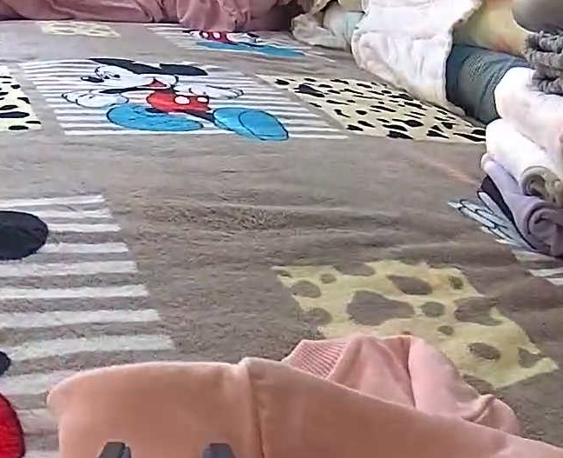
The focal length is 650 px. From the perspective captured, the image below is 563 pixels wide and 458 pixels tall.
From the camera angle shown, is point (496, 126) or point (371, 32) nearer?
point (496, 126)

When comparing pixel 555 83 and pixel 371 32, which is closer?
pixel 555 83

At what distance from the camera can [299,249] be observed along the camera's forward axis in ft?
1.365

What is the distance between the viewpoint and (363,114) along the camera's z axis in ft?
2.627

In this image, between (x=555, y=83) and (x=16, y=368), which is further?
(x=555, y=83)

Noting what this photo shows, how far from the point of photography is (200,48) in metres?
1.070

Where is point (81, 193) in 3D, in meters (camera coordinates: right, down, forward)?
(-0.134, -0.026, 0.425)

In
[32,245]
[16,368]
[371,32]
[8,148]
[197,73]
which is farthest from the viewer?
[371,32]

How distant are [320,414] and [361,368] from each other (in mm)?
107

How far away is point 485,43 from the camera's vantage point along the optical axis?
932 millimetres

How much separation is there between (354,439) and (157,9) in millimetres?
1231

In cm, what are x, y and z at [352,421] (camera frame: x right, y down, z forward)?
(2.3, 5.7, 19.1)

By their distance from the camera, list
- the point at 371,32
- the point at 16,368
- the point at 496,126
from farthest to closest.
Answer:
the point at 371,32 > the point at 496,126 > the point at 16,368

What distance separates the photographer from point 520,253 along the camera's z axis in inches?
19.84

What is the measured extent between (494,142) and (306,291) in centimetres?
34.1

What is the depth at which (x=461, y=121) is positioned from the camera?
35.47 inches

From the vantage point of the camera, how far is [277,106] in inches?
29.81

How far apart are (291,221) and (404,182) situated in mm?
190

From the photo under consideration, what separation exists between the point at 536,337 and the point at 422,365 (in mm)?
137

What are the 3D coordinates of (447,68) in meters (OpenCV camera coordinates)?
(0.258, -0.247, 0.951)

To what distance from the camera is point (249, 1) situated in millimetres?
1274

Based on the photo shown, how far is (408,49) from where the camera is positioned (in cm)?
103.4

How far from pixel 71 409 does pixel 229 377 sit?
0.152 ft
